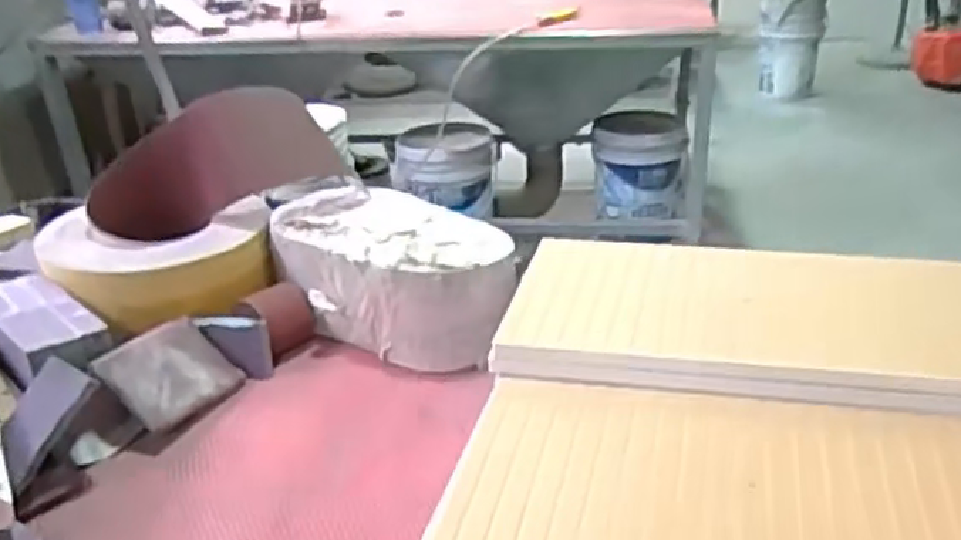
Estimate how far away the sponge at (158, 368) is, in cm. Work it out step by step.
Opposite edges: (90, 364), (246, 378)
True size ≈ 15.2 cm
Apparent size = √((246 − 90)² + (378 − 364)²) = 157 px
Focal length ≈ 930 px
Distance = focal length × true size ÷ apparent size = 930 × 15.2 ÷ 157 = 90.0 cm
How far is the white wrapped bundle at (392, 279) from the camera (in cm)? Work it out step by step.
Opposite edges: (269, 218), (509, 305)
True size ≈ 27.8 cm
Apparent size = √((509 − 269)² + (305 − 218)²) = 255 px
Distance = focal length × true size ÷ apparent size = 930 × 27.8 ÷ 255 = 101.4 cm
